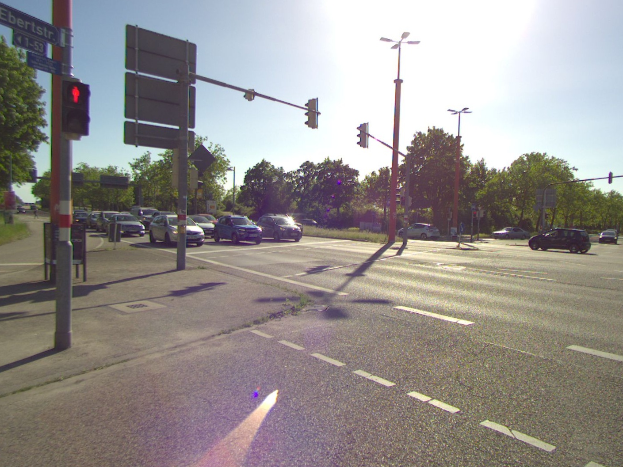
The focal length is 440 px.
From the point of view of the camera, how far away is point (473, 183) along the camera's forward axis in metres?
58.0

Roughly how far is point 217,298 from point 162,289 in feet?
5.30

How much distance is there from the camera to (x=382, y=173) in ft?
207

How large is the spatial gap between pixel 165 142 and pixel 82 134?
8.24m

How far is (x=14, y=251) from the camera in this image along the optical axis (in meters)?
17.2

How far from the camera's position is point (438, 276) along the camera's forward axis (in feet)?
39.6

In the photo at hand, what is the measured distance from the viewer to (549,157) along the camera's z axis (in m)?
71.2

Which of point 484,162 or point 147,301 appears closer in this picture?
point 147,301

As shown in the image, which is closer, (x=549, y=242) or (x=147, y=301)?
(x=147, y=301)

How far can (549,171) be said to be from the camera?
7048 centimetres

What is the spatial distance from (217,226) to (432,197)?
41070 millimetres

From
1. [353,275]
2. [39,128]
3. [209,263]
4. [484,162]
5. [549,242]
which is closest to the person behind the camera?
[353,275]

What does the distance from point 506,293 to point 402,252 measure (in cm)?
977

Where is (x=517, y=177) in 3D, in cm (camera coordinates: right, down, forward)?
(2866, -749, 6078)

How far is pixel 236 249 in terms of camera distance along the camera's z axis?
19.6 m

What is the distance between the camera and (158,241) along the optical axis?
948 inches

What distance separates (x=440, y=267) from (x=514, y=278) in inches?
98.0

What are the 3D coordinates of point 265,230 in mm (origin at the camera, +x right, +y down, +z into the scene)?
(-2900, -173, 27697)

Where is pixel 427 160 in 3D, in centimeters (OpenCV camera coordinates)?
(1582, -961, 5984)

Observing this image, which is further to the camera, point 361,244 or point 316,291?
point 361,244

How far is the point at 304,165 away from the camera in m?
78.5

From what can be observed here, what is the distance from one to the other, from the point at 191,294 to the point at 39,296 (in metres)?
2.62

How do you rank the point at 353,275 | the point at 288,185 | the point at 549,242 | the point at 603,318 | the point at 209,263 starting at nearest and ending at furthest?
the point at 603,318 < the point at 353,275 < the point at 209,263 < the point at 549,242 < the point at 288,185
